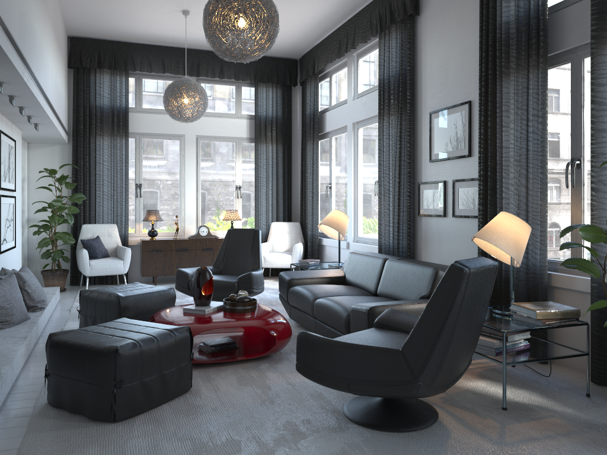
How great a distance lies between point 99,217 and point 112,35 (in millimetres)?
2411

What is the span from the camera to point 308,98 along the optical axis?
765 centimetres

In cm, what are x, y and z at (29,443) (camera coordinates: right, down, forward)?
(-121, 105, 233)

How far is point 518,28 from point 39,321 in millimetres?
4252

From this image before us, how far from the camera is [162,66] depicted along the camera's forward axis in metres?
7.28

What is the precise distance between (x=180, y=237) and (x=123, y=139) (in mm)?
1562

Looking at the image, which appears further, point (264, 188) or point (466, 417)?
point (264, 188)

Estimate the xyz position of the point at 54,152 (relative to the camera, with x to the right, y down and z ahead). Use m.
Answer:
(-3.30, -0.71, 6.96)

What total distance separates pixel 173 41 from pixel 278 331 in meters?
5.02

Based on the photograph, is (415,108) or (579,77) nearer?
(579,77)

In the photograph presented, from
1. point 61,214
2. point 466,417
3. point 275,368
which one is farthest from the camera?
point 61,214

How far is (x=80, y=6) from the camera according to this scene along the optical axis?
19.4 feet

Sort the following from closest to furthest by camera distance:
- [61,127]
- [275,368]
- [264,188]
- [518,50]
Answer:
[275,368], [518,50], [61,127], [264,188]

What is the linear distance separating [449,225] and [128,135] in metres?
4.60

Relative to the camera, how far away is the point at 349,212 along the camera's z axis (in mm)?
6565

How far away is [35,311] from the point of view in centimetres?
448

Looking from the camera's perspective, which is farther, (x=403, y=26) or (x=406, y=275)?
(x=403, y=26)

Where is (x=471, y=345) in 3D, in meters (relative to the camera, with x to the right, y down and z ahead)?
(0.79, 0.65, 2.45)

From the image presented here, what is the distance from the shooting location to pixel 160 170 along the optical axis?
24.5ft

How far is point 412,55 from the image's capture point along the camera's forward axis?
509 centimetres

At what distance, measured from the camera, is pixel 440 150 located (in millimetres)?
4735

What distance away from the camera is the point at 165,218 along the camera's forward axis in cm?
748

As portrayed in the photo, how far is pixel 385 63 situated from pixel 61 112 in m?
3.76
